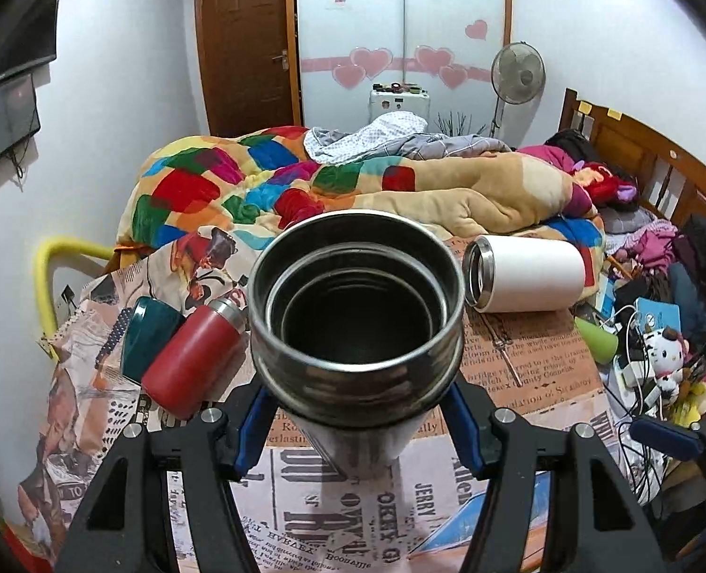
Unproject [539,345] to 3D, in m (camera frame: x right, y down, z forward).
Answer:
(0.207, 0.066, 0.270)

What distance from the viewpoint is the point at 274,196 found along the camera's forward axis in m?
0.687

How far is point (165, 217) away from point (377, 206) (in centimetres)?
48.1

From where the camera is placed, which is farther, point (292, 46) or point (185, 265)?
point (292, 46)

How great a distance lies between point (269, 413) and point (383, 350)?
0.056 metres

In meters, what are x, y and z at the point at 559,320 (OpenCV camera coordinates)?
(0.253, 0.042, 0.288)

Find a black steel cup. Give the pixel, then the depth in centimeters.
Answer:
(356,312), 11.9 centimeters

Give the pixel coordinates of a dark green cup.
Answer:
(147, 330)

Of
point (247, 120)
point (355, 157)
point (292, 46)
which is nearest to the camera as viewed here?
point (355, 157)

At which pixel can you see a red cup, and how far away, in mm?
(189, 359), 227 mm

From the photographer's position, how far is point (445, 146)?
0.680m

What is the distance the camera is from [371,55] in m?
1.480

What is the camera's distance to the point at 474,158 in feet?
1.956

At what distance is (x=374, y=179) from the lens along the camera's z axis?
2.248ft

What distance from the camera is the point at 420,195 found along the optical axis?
613mm

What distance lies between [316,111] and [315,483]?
209.3 centimetres

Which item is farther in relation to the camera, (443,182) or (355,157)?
(355,157)

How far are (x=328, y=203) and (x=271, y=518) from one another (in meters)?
0.611

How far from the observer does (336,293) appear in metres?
0.113

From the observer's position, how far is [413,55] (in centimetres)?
147.0
